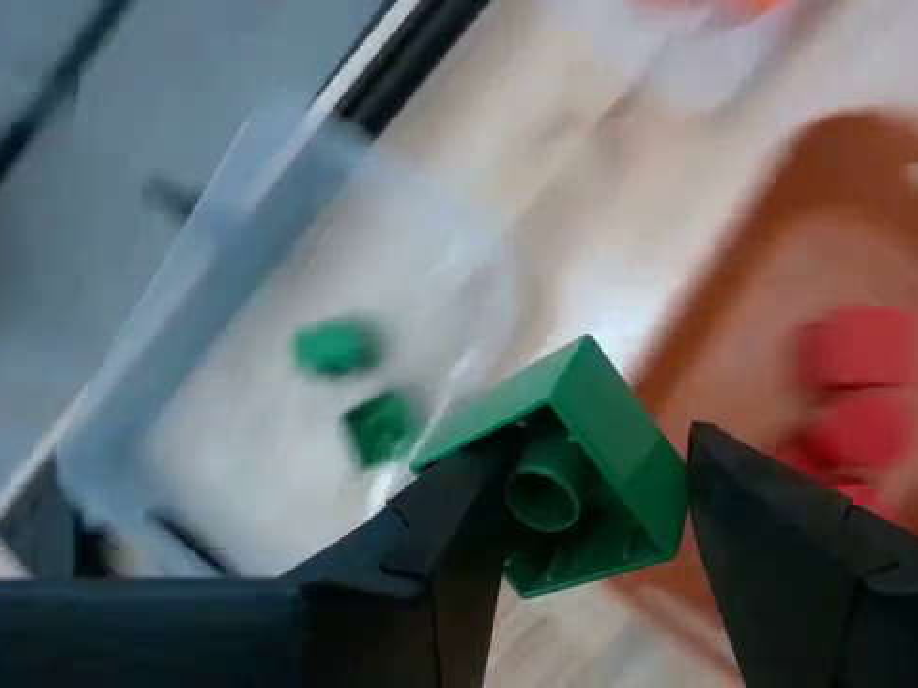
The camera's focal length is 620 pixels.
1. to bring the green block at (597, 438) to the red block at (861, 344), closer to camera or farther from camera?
farther
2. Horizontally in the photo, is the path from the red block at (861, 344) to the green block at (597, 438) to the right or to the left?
left
